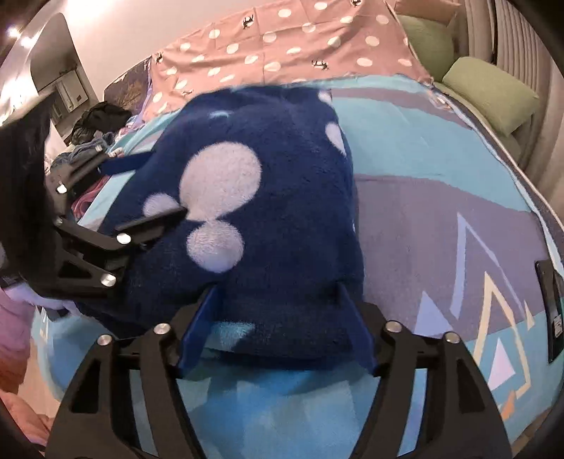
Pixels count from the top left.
Query: Tell me if the spot at pixel [240, 285] is beyond 300 mm from the camera.
Result: no
Query: How far does the camera sit from the spot at pixel [102, 309]? I need it in millimetres. Answer in a sentence.
Result: The spot at pixel [102, 309] is at a depth of 112 mm.
Query: Estimate the depth separation of the spot at pixel [196, 66] relative to the spot at pixel [411, 151]. I need it in millimetres. Answer in a sentence.
Result: Depth-wise, the spot at pixel [196, 66] exceeds the spot at pixel [411, 151] by 640 mm.
Query: Which is more close to camera, the spot at pixel [440, 209] or the spot at pixel [403, 150]? Answer in a sentence.
Result: Comparing the spot at pixel [440, 209] and the spot at pixel [403, 150], the smaller distance from the camera belongs to the spot at pixel [440, 209].
Query: Can you tell how far the spot at pixel [330, 191] is from the camera? I need it in millimetres. Answer in a sentence.
Result: The camera depth at the spot at pixel [330, 191] is 120 mm.
